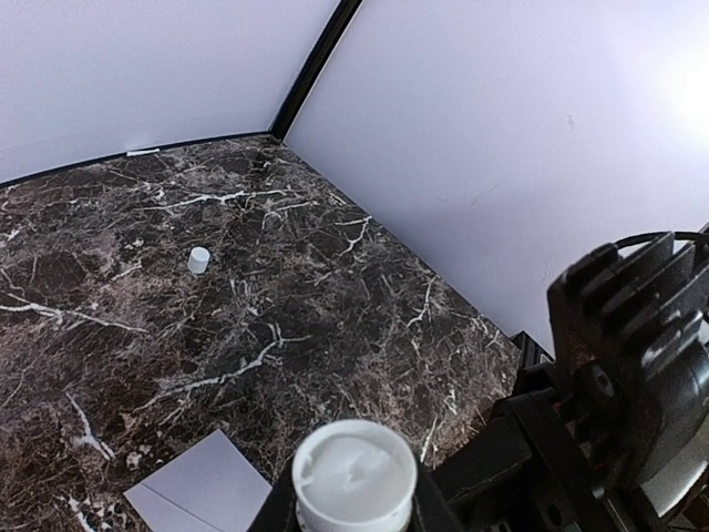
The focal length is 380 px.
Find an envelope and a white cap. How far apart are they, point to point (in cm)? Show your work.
Envelope: pixel (207, 490), depth ≈ 26.8 cm
White cap: pixel (197, 261), depth ≈ 42.0 cm
Difference in the image plane ≈ 20.2 cm
Depth difference = 42.0 - 26.8 = 15.2 cm
Distance = sqrt(difference in the image plane^2 + depth difference^2) = sqrt(20.2^2 + 15.2^2) = 25.3 cm
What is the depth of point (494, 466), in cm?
10.4
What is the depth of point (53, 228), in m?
0.35
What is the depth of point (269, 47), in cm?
63.6
